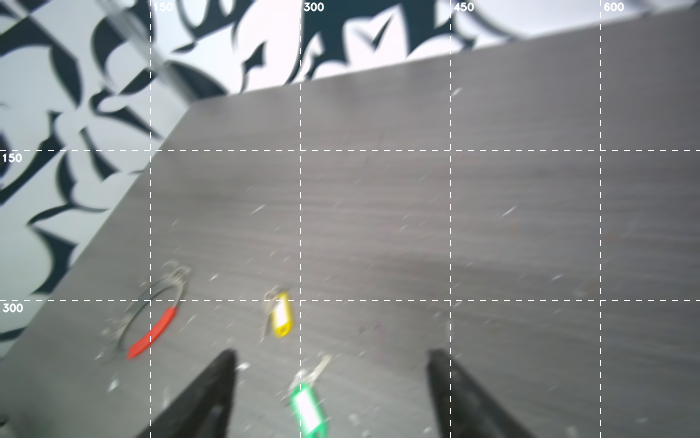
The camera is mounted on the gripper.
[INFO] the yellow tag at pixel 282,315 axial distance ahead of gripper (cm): 15.3
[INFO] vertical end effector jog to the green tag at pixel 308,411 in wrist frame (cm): down: 16.9
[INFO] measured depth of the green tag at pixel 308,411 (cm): 23.3
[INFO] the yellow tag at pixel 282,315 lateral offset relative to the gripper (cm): left: 5.9
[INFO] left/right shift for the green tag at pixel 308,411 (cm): left: 2.2
